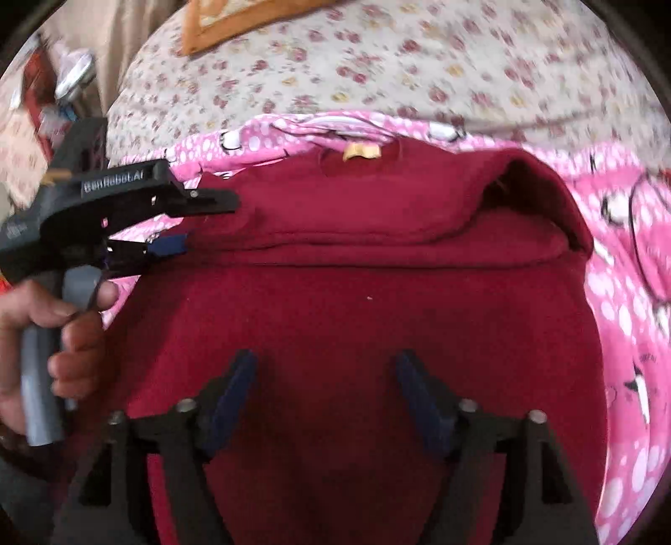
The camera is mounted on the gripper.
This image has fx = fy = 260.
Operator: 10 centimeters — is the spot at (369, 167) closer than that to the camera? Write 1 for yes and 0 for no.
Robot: 0
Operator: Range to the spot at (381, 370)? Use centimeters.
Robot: Around 11.0 centimeters.
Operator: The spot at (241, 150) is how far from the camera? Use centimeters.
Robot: Close to 34.7 centimeters.
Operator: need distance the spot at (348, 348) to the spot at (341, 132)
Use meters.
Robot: Looks like 0.284 meters.
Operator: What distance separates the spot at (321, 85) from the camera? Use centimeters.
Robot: Somewhere near 29.9 centimeters.
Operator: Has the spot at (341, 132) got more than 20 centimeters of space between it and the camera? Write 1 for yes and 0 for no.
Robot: 1
